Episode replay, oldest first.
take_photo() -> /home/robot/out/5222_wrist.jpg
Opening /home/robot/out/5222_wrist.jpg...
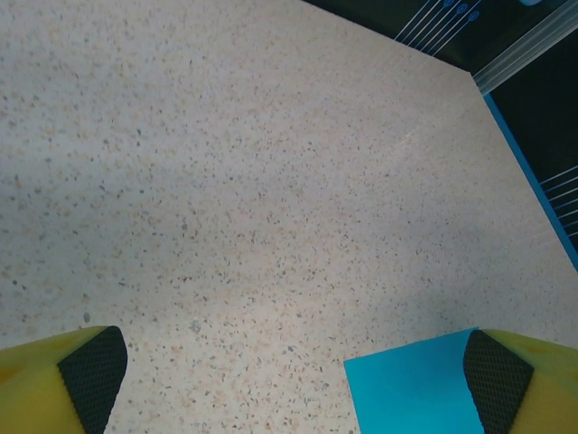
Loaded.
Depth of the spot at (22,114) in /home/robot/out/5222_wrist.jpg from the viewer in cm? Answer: 23.2 cm
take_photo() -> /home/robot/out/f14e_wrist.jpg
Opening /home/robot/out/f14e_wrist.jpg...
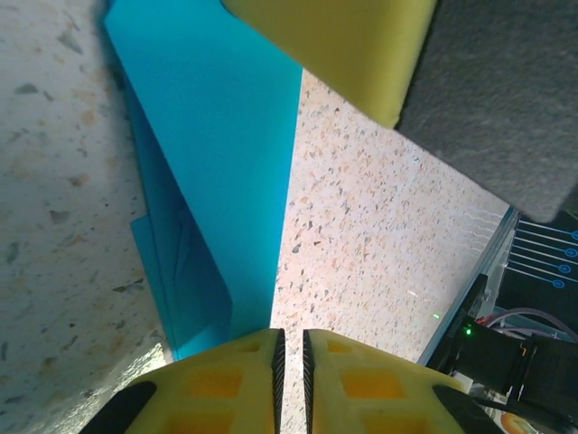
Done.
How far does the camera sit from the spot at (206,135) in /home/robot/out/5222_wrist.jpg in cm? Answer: 30.3 cm
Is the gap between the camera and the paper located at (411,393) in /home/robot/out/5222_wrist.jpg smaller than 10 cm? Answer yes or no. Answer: no
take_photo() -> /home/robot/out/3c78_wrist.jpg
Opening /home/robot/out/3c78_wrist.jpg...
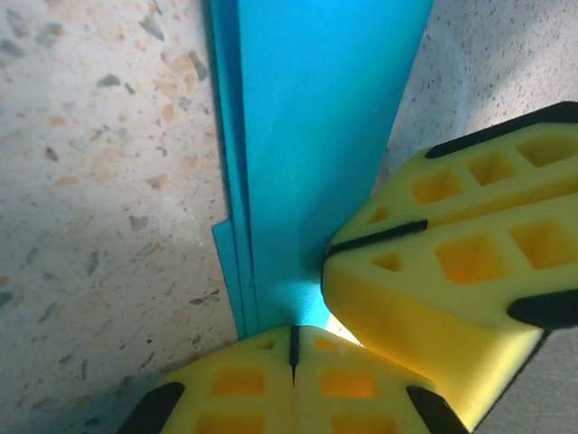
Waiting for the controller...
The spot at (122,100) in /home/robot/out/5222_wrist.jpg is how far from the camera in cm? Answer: 27.5 cm
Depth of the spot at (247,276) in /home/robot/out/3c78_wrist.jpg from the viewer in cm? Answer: 7.7 cm
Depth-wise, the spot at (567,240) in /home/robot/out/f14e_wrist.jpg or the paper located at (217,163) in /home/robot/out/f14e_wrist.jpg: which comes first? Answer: the paper located at (217,163) in /home/robot/out/f14e_wrist.jpg
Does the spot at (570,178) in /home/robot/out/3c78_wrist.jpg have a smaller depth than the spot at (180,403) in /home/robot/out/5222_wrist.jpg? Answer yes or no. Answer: yes
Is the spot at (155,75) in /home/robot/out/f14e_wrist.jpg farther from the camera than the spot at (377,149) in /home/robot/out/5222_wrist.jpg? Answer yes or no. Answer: no
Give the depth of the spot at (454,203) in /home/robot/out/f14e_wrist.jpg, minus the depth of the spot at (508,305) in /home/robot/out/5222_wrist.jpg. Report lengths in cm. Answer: -16.4 cm
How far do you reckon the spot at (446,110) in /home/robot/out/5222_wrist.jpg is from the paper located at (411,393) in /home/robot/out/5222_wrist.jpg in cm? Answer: 47.0 cm
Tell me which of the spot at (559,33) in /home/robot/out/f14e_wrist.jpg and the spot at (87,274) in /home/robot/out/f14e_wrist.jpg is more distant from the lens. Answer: the spot at (87,274) in /home/robot/out/f14e_wrist.jpg
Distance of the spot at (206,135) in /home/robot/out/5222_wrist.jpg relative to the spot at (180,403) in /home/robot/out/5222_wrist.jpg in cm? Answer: 20.5 cm
